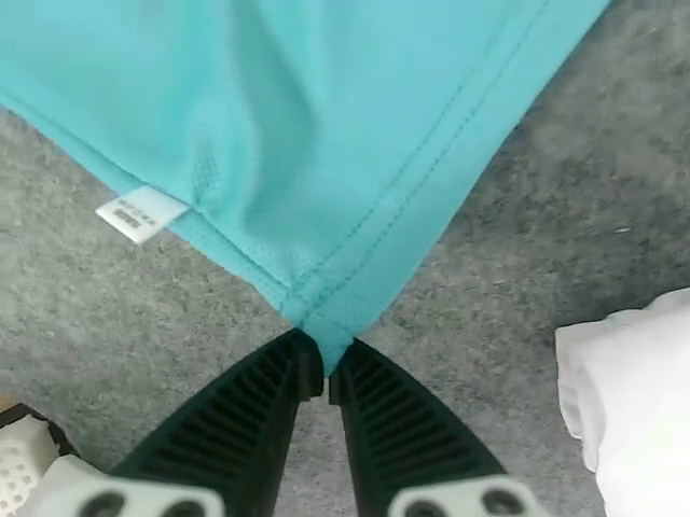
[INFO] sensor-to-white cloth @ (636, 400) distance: 6.0 inches.
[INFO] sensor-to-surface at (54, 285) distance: 7.4 inches.
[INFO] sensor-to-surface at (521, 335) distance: 7.3 inches.
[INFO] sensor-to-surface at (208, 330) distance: 7.6 inches.
